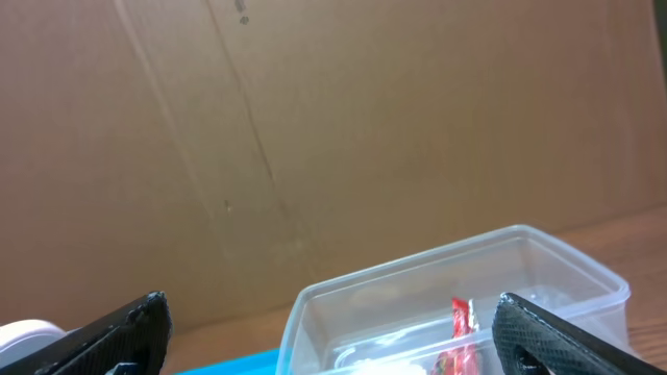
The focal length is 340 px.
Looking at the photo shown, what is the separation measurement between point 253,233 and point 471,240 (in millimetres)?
391

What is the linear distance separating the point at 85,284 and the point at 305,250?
0.484 metres

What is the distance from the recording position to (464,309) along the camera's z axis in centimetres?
40.5

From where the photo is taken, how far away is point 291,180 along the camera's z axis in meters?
0.623

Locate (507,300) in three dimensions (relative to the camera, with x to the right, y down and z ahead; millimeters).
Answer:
(47, 30, 89)

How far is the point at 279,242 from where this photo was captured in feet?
2.130

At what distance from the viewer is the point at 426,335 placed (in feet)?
1.469

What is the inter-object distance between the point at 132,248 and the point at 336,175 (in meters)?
0.442

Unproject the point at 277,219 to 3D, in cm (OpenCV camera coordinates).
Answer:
(-10.0, 6.3, 64.0)

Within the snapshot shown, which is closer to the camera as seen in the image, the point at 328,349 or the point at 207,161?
the point at 328,349

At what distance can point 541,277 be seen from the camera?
0.434 meters

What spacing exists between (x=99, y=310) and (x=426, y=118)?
0.779 meters

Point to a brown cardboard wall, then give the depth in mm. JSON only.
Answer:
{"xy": [314, 125], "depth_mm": 598}

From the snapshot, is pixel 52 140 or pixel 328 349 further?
pixel 52 140

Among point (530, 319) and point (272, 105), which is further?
point (272, 105)

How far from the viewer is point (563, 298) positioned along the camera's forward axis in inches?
15.37

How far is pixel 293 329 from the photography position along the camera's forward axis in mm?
388

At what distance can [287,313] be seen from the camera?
64.4cm
